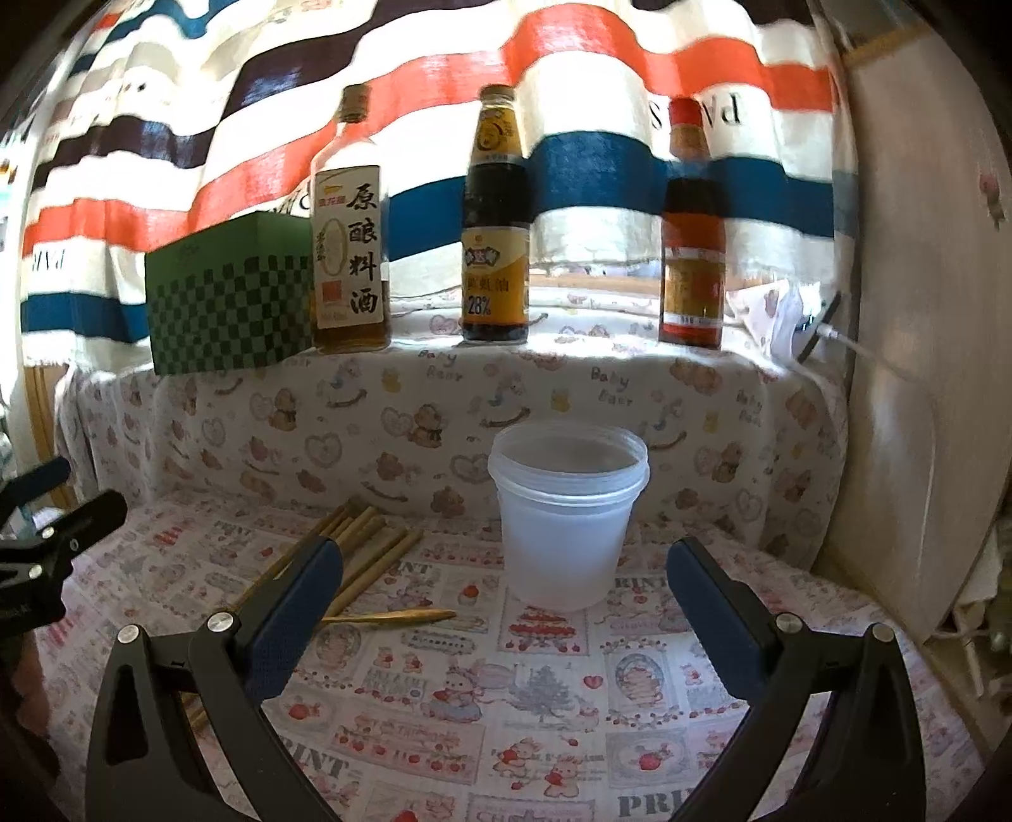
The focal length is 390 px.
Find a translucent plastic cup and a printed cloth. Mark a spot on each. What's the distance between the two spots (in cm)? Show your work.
Translucent plastic cup: pixel (570, 484), depth ~ 19.2 cm
Printed cloth: pixel (507, 709), depth ~ 15.8 cm
Offset across the image ~ 11.8 cm
Depth offset = 19.2 - 15.8 = 3.4 cm
Distance = sqrt(offset across the image**2 + depth offset**2) = sqrt(11.8**2 + 3.4**2) = 12.3 cm
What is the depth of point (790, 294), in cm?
28.1
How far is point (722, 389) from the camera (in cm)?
28.3
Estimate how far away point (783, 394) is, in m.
0.271
